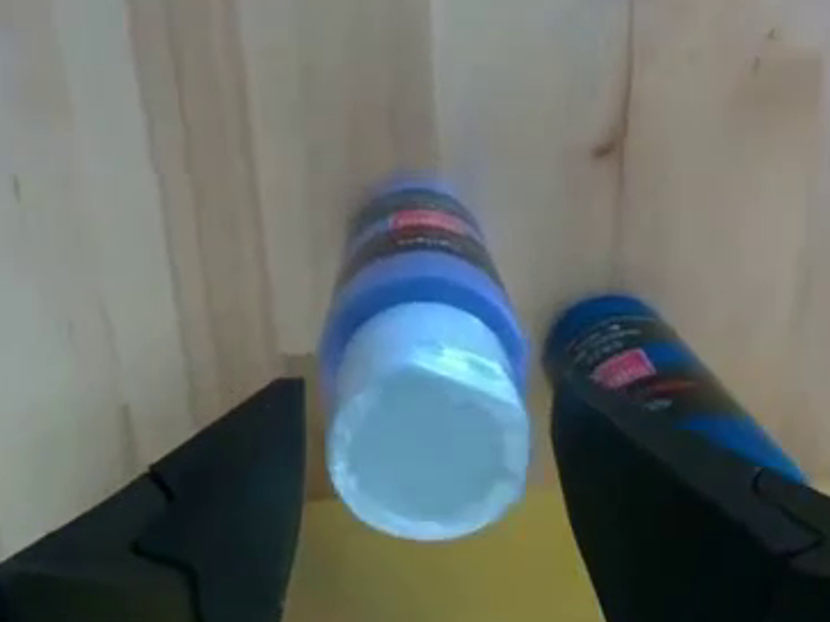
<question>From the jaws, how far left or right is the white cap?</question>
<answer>0.4 cm left</answer>
